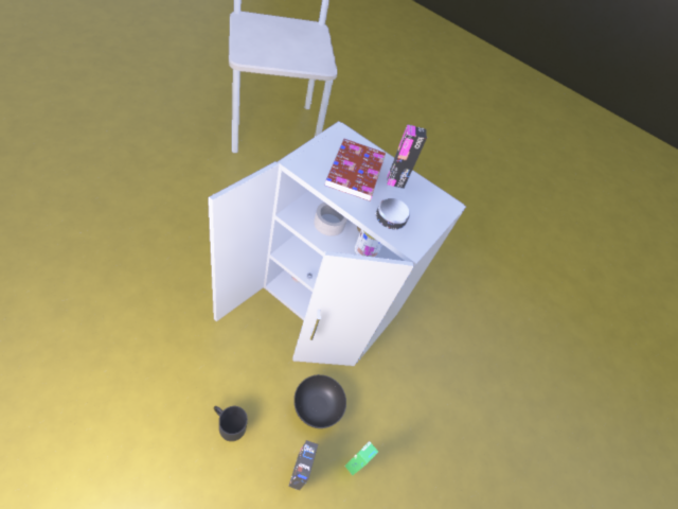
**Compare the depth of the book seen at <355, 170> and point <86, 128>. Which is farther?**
point <86, 128>

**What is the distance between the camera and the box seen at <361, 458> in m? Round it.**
1.3

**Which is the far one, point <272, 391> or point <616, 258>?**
point <616, 258>

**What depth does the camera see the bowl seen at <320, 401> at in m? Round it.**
1.5

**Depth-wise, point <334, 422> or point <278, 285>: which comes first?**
point <334, 422>

